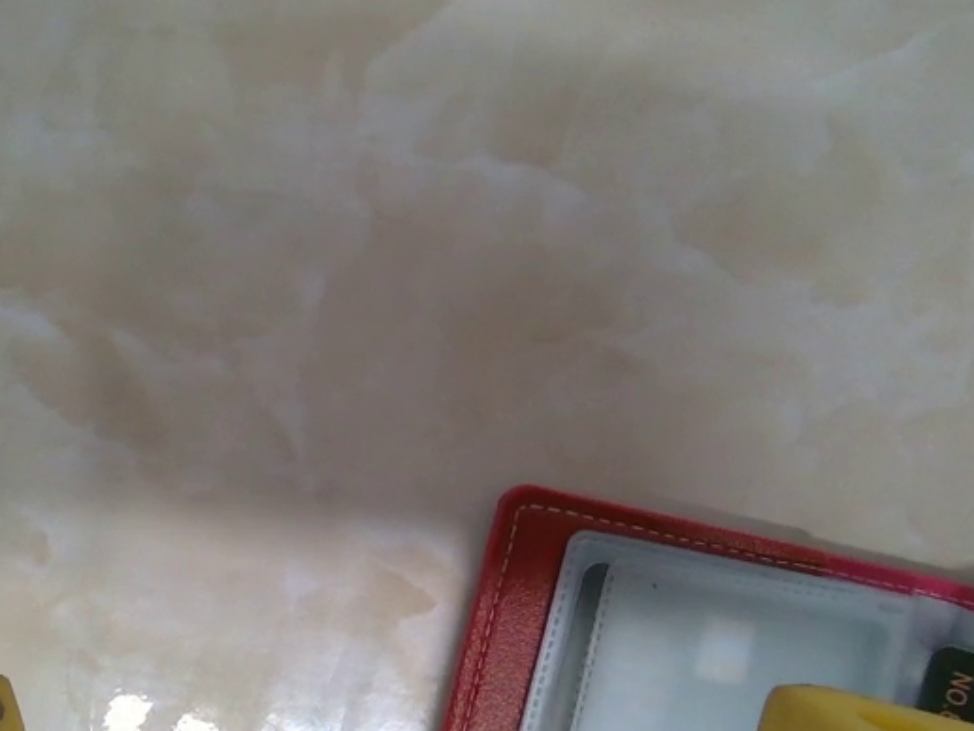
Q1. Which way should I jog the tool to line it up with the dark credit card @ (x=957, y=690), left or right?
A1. right

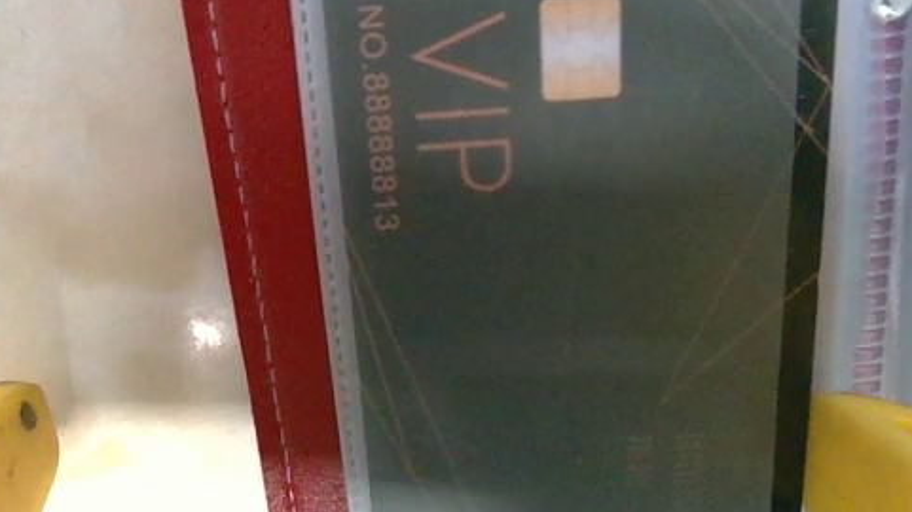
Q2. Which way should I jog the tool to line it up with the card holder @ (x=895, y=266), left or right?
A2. right

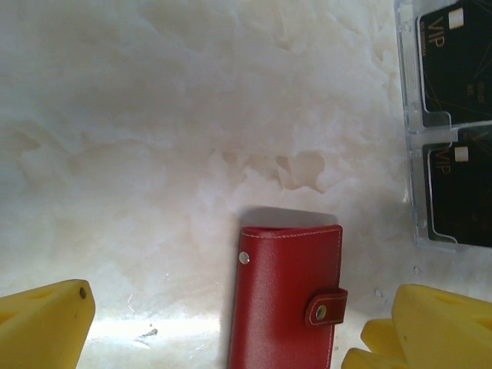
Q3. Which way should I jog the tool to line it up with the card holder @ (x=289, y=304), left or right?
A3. right

